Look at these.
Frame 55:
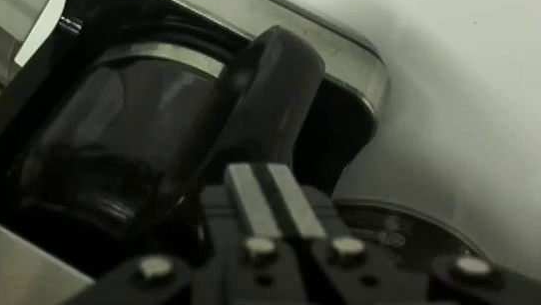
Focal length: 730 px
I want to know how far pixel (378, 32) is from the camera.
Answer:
443 mm
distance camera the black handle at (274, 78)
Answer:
343 mm
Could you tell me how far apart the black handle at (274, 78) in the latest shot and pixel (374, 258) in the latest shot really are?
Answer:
217 mm
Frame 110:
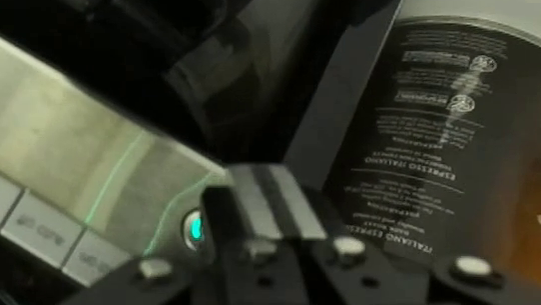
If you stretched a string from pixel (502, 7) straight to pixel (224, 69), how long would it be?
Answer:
210 mm
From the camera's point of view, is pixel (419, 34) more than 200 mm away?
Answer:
yes
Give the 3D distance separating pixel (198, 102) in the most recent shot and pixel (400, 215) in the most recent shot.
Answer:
144 mm
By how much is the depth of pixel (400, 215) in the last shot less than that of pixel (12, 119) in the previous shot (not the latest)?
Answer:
61 mm
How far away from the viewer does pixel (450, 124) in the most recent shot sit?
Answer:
369 mm
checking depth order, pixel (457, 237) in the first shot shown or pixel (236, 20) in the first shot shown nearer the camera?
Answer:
pixel (236, 20) in the first shot shown
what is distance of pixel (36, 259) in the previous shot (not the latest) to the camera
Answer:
289 mm
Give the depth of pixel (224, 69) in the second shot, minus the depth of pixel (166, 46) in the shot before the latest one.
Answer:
-169 mm
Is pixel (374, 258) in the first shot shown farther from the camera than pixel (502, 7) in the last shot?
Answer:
no
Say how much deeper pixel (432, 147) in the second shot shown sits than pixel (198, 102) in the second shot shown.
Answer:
132 mm
